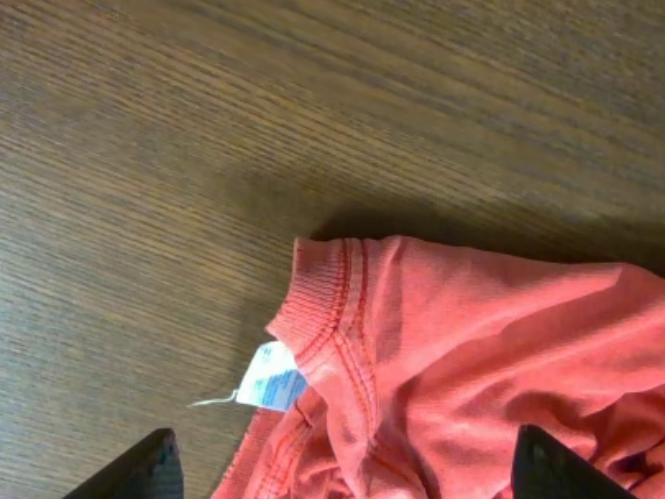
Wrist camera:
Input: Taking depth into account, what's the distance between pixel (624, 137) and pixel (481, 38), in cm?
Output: 6.3 cm
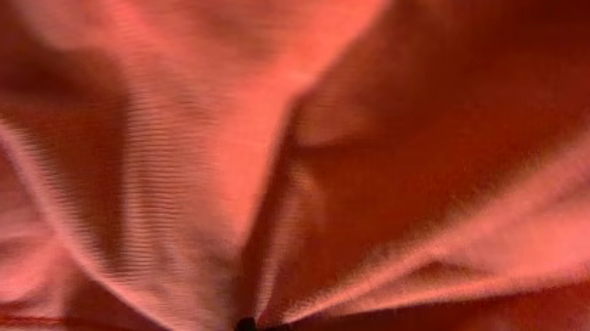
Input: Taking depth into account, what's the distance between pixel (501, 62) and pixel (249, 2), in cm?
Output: 4.6 cm
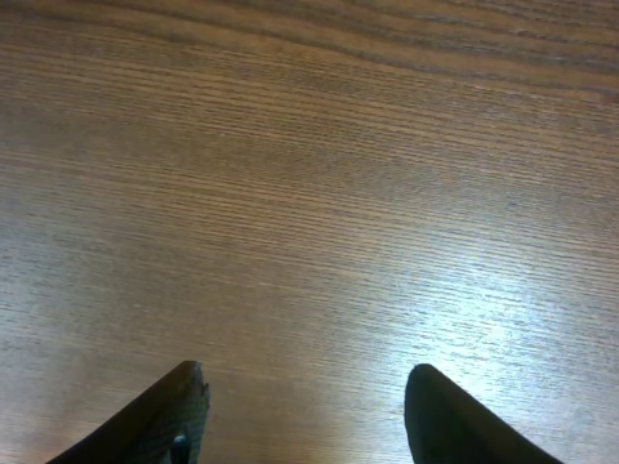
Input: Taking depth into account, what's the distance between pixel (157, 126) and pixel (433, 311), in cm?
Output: 17.1 cm
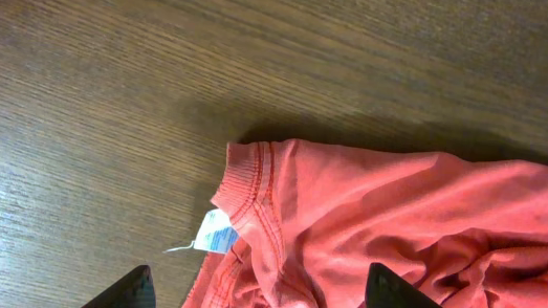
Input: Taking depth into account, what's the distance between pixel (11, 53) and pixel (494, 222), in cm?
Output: 27.6 cm
